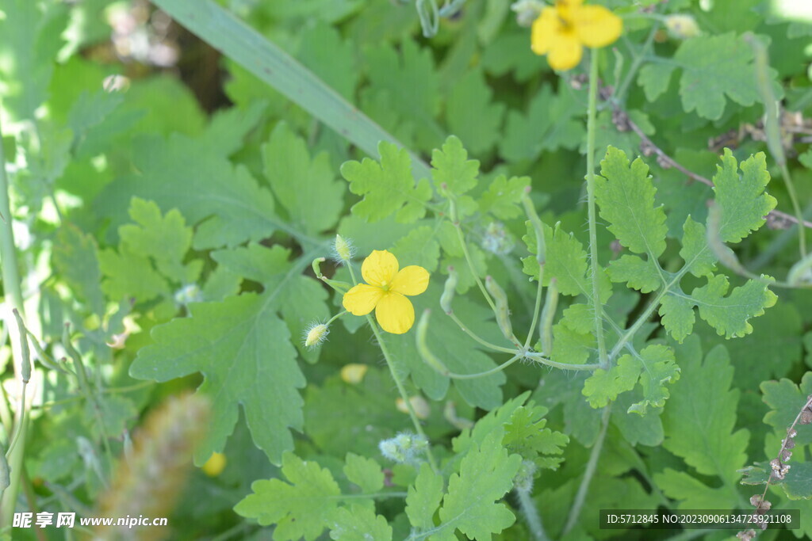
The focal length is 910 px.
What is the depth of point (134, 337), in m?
0.355
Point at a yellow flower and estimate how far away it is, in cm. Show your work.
Position in the image: (387, 291)
Endpoints: (381, 327), (394, 256)
Span in pixels = √((394 − 381)² + (327 − 256)²) = 72 px
True span ≈ 2.1 cm
Depth = focal length × true span ÷ span in pixels = 910 × 2.1 ÷ 72 = 26.5 cm
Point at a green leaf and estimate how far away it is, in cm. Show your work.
Position in the image: (196, 192)
Endpoints: (120, 178), (283, 226)
Span in pixels = √((283 − 120)² + (226 − 178)²) = 170 px
True span ≈ 6.7 cm
Depth = focal length × true span ÷ span in pixels = 910 × 6.7 ÷ 170 = 35.9 cm
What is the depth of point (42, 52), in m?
0.380
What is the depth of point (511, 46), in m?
0.432
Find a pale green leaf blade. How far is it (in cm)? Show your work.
Position in the image: (302, 181)
Endpoints: (273, 129), (330, 228)
Span in pixels = √((330 − 273)² + (228 − 129)²) = 114 px
True span ≈ 4.3 cm
Depth = focal length × true span ÷ span in pixels = 910 × 4.3 ÷ 114 = 34.3 cm
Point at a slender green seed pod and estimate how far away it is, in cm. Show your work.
Position in the image: (548, 317)
Endpoints: (545, 354), (552, 278)
Span in pixels = √((552 − 545)² + (354 − 278)²) = 76 px
True span ≈ 2.0 cm
Depth = focal length × true span ÷ span in pixels = 910 × 2.0 ÷ 76 = 23.9 cm
